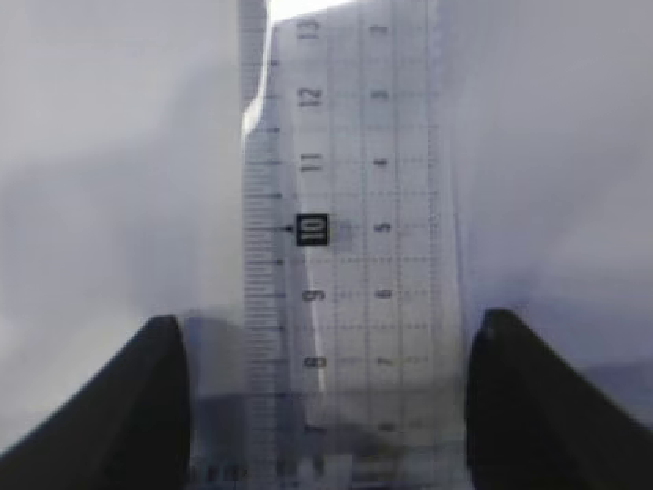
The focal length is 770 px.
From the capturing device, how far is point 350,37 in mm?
116

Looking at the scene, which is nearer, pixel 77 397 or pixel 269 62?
pixel 77 397

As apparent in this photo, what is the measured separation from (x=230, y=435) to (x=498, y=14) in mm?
80

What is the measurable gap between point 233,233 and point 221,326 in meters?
0.015

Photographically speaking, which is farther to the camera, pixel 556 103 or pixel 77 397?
pixel 556 103

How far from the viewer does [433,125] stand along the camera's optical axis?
0.395 ft

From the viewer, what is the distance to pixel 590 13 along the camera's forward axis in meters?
0.117

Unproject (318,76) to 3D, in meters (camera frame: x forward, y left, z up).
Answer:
(0.117, 0.001, 0.026)

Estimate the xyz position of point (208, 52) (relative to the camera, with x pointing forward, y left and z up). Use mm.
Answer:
(117, 18, 30)

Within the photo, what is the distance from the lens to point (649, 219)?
12.5 cm

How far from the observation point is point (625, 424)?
87 millimetres

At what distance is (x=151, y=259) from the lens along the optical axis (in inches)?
4.89

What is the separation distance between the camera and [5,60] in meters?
0.117

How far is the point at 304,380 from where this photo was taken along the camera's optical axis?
12.5 centimetres

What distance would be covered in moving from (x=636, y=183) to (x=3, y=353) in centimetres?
10.5
